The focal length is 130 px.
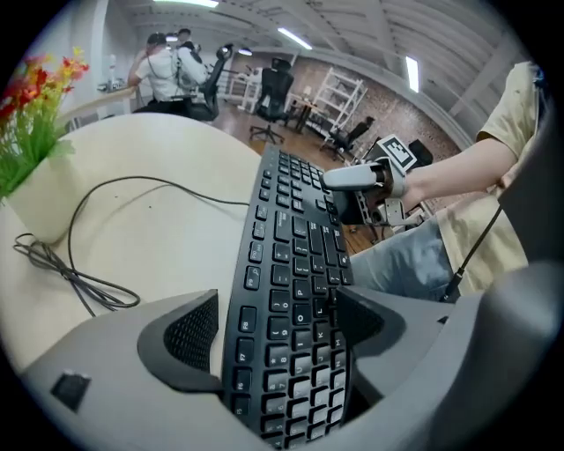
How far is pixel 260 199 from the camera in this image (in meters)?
0.145

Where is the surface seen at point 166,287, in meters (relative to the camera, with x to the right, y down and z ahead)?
(-0.090, 0.050, 0.082)

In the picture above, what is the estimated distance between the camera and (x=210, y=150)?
19.4 centimetres

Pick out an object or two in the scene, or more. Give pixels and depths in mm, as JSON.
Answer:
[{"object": "keys", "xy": [297, 265], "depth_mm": 117}]

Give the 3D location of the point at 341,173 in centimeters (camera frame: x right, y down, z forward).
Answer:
(8.2, -6.8, 16.1)

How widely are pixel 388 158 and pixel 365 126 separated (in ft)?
13.298

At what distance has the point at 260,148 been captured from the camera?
1.871m

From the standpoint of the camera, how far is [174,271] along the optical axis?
0.092 m

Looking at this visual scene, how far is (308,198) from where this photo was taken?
17.8cm

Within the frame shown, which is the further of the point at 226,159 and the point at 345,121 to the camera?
the point at 345,121

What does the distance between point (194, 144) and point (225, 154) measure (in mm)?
64

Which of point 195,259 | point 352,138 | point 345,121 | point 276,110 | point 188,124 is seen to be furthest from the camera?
point 345,121

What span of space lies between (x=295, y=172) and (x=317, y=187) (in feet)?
0.137

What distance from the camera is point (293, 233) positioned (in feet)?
0.446

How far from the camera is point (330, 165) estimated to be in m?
2.858

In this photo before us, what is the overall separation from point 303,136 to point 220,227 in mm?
4257

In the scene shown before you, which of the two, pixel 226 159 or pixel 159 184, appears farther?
pixel 226 159

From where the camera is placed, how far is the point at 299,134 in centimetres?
335.9
